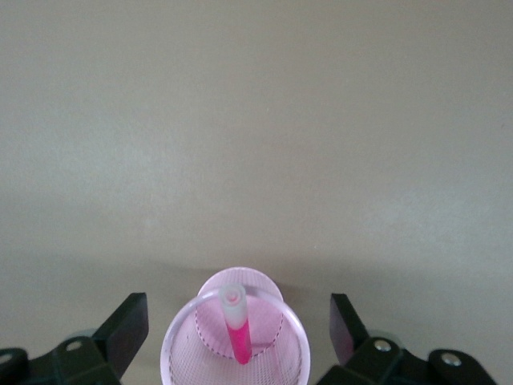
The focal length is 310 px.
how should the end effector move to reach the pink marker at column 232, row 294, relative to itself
Left 0.004 m, up 0.005 m and forward 0.011 m.

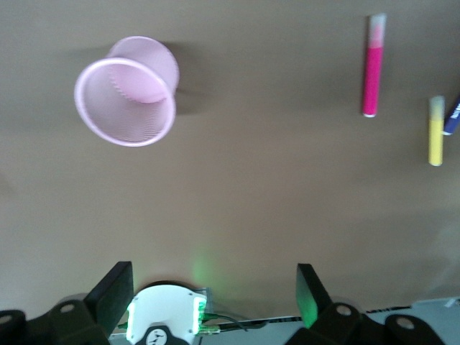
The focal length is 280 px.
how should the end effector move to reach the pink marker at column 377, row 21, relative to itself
Right 0.180 m, up 0.227 m and forward 0.178 m.

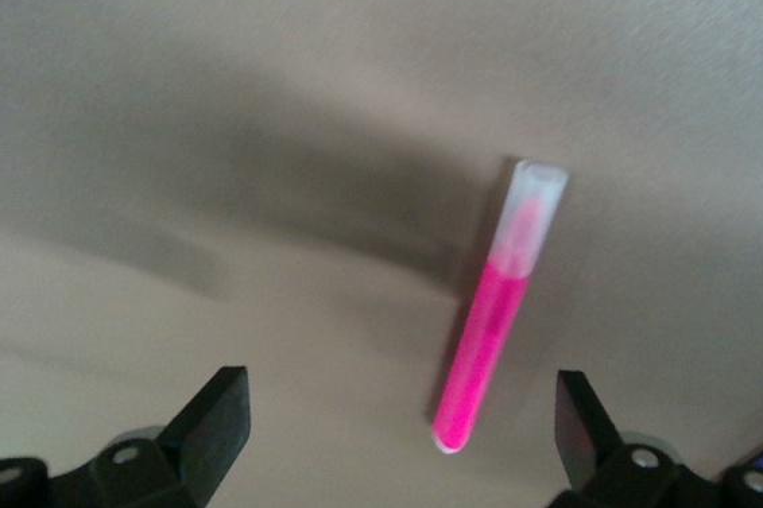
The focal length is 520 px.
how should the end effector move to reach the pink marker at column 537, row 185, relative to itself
Right 0.041 m, up 0.069 m and back 0.001 m.

